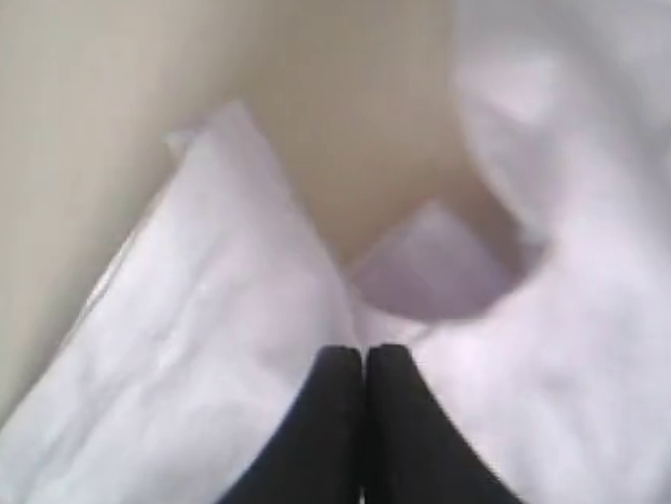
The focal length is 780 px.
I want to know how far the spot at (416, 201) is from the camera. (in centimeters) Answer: approximately 19.8 cm
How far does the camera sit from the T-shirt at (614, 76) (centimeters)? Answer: approximately 19.0 cm
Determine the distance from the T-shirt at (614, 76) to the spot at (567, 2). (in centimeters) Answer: approximately 2.4 cm
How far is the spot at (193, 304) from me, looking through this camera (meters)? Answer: approximately 0.213 m
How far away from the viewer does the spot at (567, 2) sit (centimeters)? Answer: approximately 19.5 cm
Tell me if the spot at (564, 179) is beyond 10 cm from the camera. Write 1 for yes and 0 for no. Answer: 1
